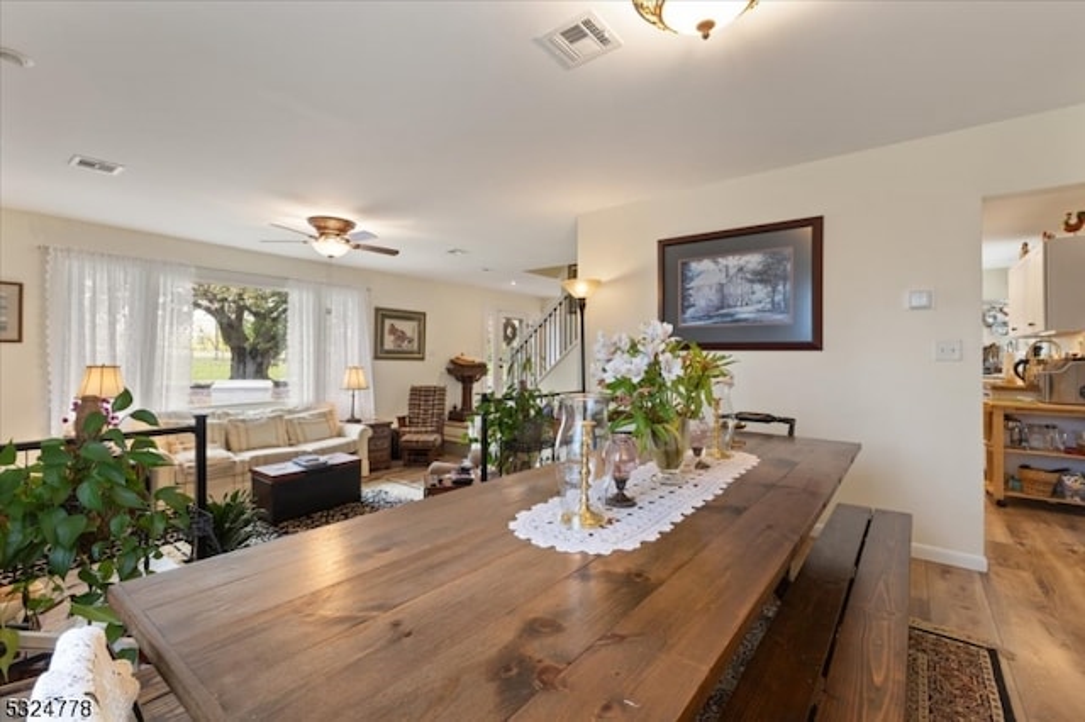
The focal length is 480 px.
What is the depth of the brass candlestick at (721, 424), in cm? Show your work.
Edge pixels: (721, 397), (719, 459)
Physical size ≈ 26.1 cm
Size in pixels = √((721 - 719)² + (459 - 397)²) = 62 px
Depth = focal length · physical size / size in pixels = 480 · 26.1 / 62 = 202.1 cm
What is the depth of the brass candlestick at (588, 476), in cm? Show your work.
Edge pixels: (593, 421), (584, 529)
Physical size ≈ 26.9 cm
Size in pixels = √((593 - 584)² + (529 - 421)²) = 108 px
Depth = focal length · physical size / size in pixels = 480 · 26.9 / 108 = 119.6 cm
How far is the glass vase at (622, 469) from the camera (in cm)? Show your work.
Edge pixels: (625, 431), (621, 508)
Physical size ≈ 21.4 cm
Size in pixels = √((625 - 621)² + (508 - 431)²) = 77 px
Depth = focal length · physical size / size in pixels = 480 · 21.4 / 77 = 133.4 cm
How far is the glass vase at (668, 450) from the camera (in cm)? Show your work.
Edge pixels: (677, 417), (675, 484)
Physical size ≈ 22.3 cm
Size in pixels = √((677 - 675)² + (484 - 417)²) = 67 px
Depth = focal length · physical size / size in pixels = 480 · 22.3 / 67 = 159.8 cm
